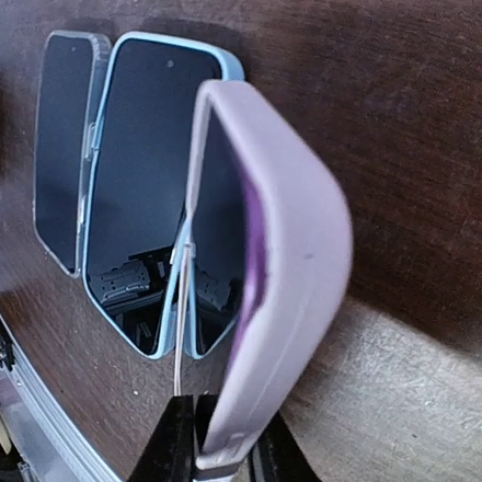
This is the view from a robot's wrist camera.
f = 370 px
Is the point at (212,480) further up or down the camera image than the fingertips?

Down

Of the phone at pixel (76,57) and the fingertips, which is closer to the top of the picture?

The phone at pixel (76,57)

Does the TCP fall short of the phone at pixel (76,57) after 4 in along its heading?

Yes

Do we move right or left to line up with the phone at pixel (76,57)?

left

